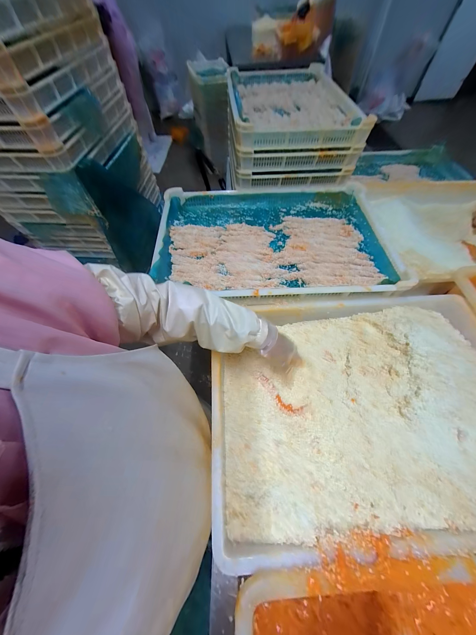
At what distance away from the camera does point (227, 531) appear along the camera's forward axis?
32.5cm

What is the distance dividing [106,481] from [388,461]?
1.409 ft

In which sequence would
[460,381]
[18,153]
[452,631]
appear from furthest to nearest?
1. [18,153]
2. [460,381]
3. [452,631]

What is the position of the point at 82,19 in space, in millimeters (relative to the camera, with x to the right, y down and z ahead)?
(-497, -954, 668)

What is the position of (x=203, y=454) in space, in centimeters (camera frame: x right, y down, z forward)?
(-5.6, 22.0, 33.5)

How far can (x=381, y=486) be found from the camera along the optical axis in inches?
13.52

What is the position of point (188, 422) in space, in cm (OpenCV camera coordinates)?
(-7.6, 16.1, 31.9)

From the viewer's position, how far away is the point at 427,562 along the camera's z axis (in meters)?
0.274

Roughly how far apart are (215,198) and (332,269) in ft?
1.377

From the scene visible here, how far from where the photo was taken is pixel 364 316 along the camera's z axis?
0.505m

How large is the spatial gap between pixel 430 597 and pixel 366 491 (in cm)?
13.2

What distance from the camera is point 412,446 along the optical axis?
36.9 cm

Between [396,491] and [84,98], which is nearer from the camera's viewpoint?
[396,491]

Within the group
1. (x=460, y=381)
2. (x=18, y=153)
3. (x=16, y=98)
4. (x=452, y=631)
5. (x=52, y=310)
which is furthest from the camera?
(x=18, y=153)

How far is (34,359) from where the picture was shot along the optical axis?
0.513ft

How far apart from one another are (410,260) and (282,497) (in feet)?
2.106

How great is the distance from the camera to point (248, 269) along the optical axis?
1.731 ft

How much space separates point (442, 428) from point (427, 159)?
1.333m

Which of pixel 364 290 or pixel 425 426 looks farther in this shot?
pixel 364 290

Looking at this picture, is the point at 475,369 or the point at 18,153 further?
the point at 18,153

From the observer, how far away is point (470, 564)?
27.5 centimetres

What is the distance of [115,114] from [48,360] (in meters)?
1.144

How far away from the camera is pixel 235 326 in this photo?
36.0 centimetres
